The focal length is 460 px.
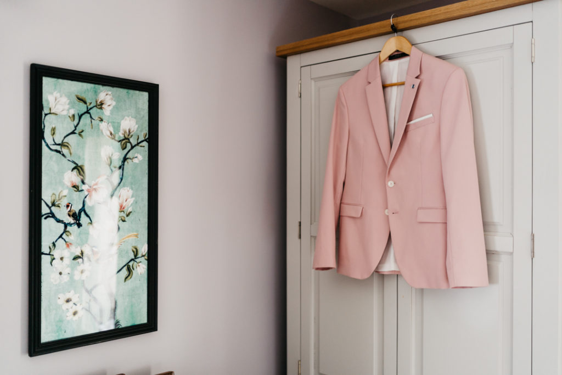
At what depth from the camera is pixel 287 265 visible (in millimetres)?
2322

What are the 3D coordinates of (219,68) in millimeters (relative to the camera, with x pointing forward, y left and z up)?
(2182, 290, 564)

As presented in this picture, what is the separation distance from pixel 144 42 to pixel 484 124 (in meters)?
1.38

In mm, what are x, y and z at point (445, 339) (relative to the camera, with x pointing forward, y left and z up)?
(1793, -640, -592)

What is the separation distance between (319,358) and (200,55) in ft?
5.01

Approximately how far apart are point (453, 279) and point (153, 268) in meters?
1.16

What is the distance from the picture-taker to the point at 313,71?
2.23 meters

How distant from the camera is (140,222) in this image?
1.85m

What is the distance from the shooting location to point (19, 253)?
156 cm

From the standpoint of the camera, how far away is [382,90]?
1.88m

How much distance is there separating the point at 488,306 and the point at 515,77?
83 cm

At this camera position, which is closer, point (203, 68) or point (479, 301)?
point (479, 301)

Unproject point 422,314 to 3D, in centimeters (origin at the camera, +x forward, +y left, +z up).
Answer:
(186, -57, -51)

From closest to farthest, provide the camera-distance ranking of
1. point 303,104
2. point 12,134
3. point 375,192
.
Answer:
point 12,134 < point 375,192 < point 303,104

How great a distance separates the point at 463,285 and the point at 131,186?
4.26ft

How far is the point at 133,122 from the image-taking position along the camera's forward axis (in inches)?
72.2

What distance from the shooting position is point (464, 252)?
162cm

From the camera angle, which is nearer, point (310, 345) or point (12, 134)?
point (12, 134)

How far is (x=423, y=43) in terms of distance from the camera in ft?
6.13

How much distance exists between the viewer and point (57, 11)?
1.64 meters

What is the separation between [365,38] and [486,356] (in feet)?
4.53

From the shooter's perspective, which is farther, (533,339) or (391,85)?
(391,85)

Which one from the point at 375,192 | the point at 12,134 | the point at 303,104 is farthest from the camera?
the point at 303,104
